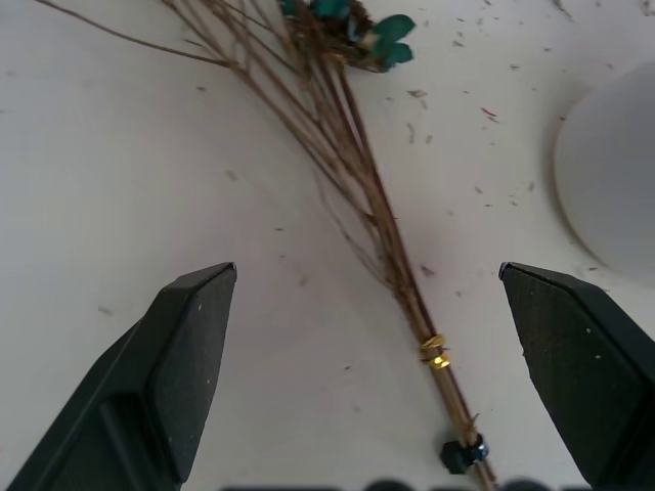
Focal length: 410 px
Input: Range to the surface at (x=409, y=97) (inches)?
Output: I'd estimate 6.2in.
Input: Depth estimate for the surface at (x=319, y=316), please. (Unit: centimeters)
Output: Close to 13.4cm.
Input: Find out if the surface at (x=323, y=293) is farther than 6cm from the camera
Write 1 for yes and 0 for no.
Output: 1
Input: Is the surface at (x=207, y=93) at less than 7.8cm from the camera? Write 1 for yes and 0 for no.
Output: 0
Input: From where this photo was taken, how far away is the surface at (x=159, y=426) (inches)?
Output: 2.4in.
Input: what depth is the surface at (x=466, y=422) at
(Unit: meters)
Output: Around 0.132m.
